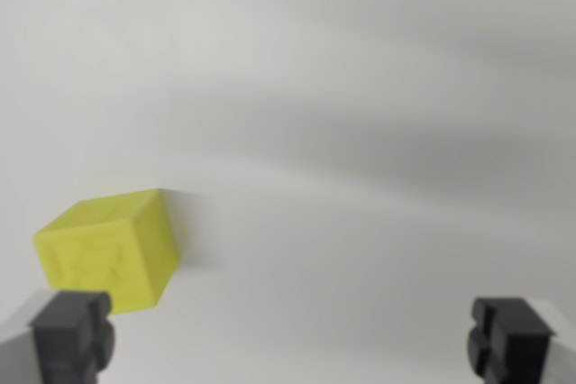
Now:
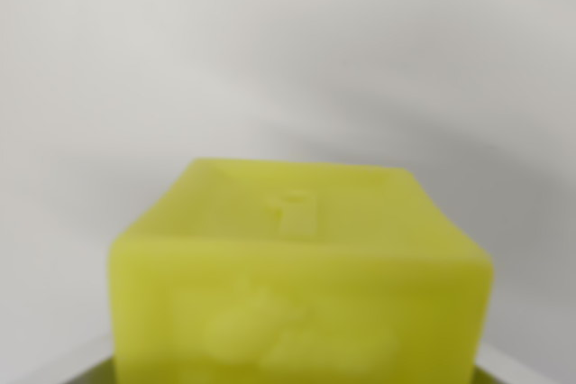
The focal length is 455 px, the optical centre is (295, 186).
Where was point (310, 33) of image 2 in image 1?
[102, 143]
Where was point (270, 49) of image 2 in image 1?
[81, 158]
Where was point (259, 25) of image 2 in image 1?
[69, 146]
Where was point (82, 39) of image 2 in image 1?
out of view
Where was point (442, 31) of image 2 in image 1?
[182, 123]
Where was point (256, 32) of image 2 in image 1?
[69, 150]
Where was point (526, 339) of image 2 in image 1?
[317, 300]
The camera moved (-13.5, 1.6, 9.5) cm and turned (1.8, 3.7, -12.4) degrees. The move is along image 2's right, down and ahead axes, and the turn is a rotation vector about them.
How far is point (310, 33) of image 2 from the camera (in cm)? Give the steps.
Same point in image 1: (102, 143)
Lens distortion: small
Corrected for the turn = (102, 143) rotated by (-1.8, -3.7, 12.4) degrees = (80, 112)
Disparity in x = 80 − 310 = -230 px
Pixels from centre = 80 − 295 = -215 px
Depth = (focal length × move right − pixels from centre × move ahead) ÷ disparity = (455 × (-13.5) − (-215) × 9.5) ÷ (-230) = (-6142.5 − (-2042.5)) ÷ (-230) = -4100 ÷ (-230) = 17.8 cm
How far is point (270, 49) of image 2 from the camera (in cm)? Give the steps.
Same point in image 1: (81, 158)
Lens distortion: small
Corrected for the turn = (81, 158) rotated by (-1.8, -3.7, 12.4) degrees = (55, 122)
Disparity in x = 55 − 270 = -215 px
Pixels from centre = 55 − 295 = -240 px
Depth = (focal length × move right − pixels from centre × move ahead) ÷ disparity = (455 × (-13.5) − (-240) × 9.5) ÷ (-215) = (-6142.5 − (-2280)) ÷ (-215) = -3862.5 ÷ (-215) = 18.0 cm
